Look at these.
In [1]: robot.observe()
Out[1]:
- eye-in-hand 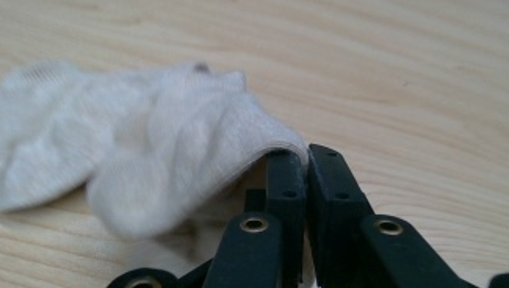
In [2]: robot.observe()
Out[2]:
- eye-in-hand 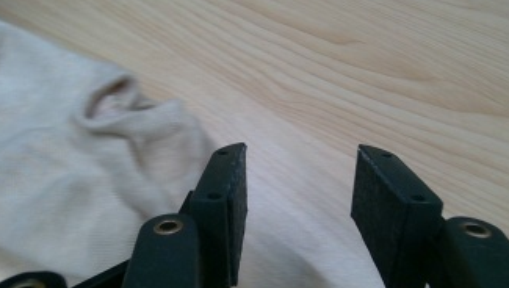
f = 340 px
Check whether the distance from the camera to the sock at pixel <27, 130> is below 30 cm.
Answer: Yes.
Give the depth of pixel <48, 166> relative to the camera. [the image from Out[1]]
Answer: 14.5 cm.
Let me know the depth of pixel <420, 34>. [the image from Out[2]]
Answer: 21.8 cm.
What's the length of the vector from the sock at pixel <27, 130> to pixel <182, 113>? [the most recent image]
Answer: 6.3 cm.
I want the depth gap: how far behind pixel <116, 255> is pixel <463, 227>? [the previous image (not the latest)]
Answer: 2.2 cm.
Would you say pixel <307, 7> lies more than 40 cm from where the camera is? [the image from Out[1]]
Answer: No.
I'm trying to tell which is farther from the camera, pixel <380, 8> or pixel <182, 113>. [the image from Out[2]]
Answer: Pixel <380, 8>.
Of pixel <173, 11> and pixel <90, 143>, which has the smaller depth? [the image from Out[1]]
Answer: Pixel <90, 143>.
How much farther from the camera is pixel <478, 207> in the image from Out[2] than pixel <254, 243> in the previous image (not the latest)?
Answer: 7.7 cm.
